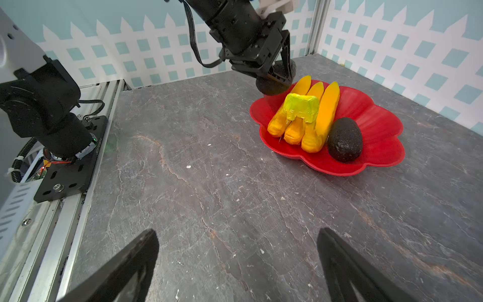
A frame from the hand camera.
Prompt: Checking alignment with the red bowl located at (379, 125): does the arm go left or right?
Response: right

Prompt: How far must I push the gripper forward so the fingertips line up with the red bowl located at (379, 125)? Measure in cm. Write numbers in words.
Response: twenty-two centimetres

